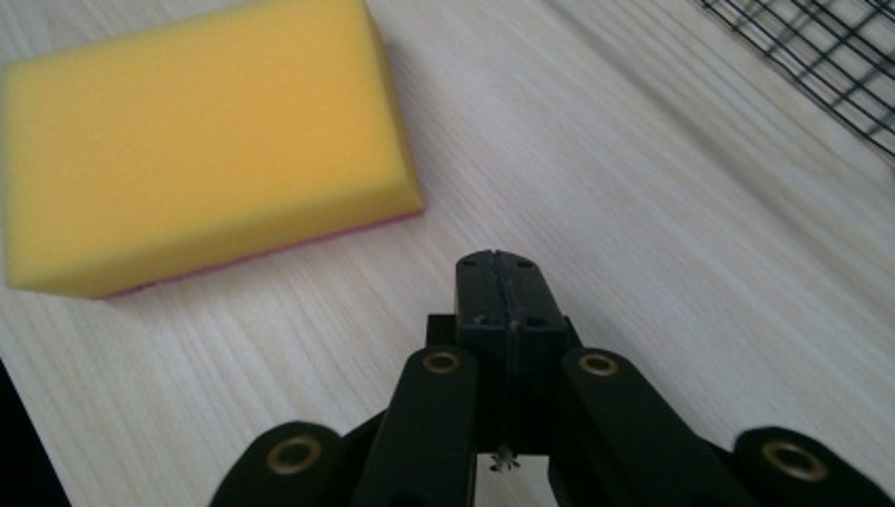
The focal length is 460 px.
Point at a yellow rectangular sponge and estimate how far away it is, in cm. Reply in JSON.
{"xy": [205, 144], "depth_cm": 12.6}
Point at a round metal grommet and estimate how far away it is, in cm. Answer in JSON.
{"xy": [294, 455], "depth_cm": 5.7}
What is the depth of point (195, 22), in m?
0.14
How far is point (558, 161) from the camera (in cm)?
14.8
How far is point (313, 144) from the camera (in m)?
0.12
